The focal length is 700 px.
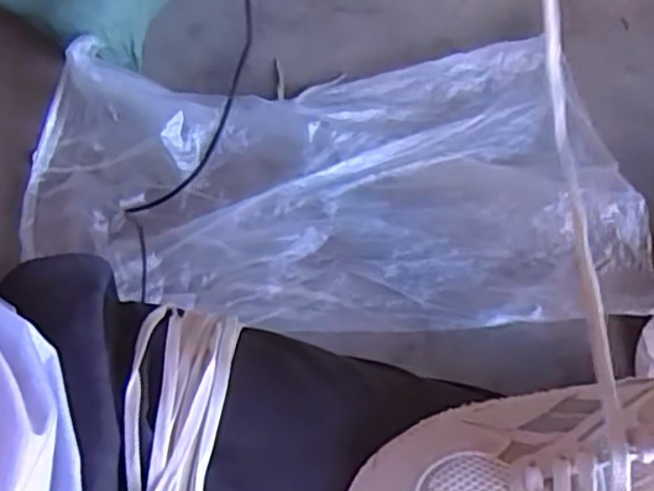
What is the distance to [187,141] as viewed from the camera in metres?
1.015

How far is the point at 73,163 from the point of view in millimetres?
1037

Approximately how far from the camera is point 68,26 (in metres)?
1.044

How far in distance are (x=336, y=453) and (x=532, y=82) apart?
82.3cm

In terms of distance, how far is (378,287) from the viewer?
96.0cm

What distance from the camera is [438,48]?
109.9 cm

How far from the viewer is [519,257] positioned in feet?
3.163

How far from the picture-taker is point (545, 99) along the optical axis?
41.55 inches

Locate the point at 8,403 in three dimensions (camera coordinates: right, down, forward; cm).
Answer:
(-15.6, 7.7, 33.9)

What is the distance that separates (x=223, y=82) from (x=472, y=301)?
489 mm

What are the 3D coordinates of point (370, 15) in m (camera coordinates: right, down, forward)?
(0.070, -0.375, 1.143)

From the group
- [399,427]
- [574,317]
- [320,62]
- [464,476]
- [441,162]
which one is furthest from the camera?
[320,62]

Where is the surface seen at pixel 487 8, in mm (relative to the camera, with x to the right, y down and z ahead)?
(264, -391, 1164)

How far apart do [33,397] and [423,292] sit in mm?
662

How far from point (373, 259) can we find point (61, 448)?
2.125 feet

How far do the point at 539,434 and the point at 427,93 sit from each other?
0.774m

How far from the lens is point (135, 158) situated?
3.331ft

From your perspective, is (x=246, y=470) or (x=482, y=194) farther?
(x=482, y=194)

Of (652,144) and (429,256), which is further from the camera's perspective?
(652,144)

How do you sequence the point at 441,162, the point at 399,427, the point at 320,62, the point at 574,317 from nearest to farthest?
the point at 399,427, the point at 574,317, the point at 441,162, the point at 320,62

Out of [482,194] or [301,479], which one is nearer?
[301,479]

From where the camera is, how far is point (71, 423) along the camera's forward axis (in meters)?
0.381

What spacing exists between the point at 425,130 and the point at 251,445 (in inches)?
28.11
